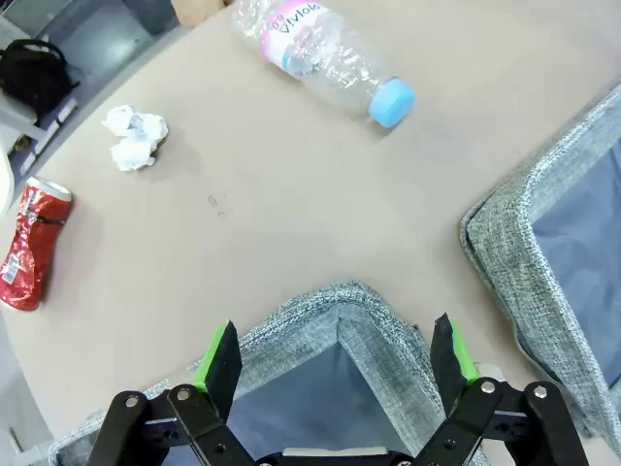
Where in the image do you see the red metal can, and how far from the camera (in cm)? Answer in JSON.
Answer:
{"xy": [29, 248], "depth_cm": 24.8}

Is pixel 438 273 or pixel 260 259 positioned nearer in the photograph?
pixel 438 273

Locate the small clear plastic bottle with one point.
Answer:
[335,58]

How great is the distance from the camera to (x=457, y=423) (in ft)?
0.25

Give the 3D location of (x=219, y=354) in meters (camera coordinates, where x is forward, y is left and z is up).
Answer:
(0.115, 0.033, -0.041)

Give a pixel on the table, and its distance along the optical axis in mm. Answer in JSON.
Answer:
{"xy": [292, 223], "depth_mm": 251}

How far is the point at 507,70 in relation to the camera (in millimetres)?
235

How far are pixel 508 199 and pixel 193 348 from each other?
0.24 metres

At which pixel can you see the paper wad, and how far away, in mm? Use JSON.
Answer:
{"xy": [134, 136], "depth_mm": 256}

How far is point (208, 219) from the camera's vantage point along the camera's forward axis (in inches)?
10.31

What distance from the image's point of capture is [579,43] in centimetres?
22.5

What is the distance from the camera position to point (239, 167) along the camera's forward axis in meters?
0.26

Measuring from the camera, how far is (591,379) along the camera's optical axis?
0.416 feet

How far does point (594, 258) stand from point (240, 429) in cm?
29.6

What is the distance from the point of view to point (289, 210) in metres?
0.25

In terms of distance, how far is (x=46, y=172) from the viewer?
0.998 ft

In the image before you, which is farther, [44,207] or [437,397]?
[44,207]

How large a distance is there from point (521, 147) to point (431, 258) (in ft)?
0.37

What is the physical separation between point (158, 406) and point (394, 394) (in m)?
0.17

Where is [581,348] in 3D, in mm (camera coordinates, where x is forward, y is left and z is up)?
(127, -127, -52)

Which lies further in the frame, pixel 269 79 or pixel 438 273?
pixel 269 79
